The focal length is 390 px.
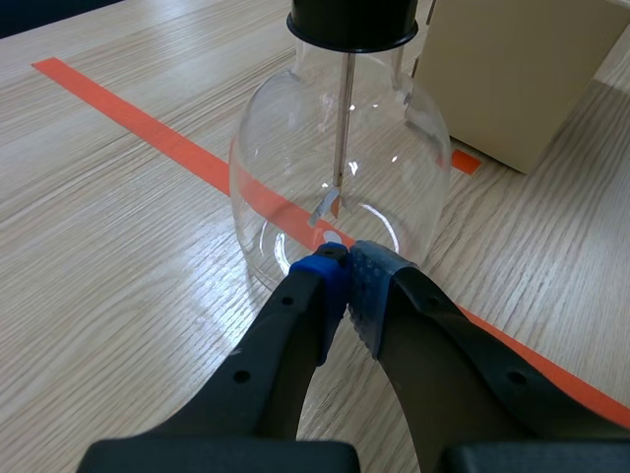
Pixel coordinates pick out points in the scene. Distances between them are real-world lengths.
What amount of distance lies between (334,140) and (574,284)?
0.522 feet

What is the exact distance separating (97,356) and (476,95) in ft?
0.831

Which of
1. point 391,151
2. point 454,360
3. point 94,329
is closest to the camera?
point 454,360

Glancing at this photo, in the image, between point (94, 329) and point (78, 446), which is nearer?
point (78, 446)

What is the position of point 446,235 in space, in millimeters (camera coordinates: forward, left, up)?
(219, -73, 5)

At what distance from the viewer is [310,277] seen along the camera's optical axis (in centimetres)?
10.1

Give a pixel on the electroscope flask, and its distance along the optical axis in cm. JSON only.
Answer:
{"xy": [340, 188], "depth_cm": 13.5}

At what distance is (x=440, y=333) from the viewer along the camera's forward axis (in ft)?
0.261

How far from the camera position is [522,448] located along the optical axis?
1.73 inches

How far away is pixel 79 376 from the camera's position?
160 millimetres

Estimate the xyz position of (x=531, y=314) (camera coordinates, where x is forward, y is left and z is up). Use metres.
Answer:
(0.189, -0.105, -0.035)

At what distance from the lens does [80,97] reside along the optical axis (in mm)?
283

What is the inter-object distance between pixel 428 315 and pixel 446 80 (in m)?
0.213

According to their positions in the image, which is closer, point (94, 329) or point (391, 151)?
point (391, 151)

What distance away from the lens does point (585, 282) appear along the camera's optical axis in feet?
0.663

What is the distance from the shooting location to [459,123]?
0.260 meters

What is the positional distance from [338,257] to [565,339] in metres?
0.136

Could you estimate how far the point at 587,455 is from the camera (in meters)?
0.044
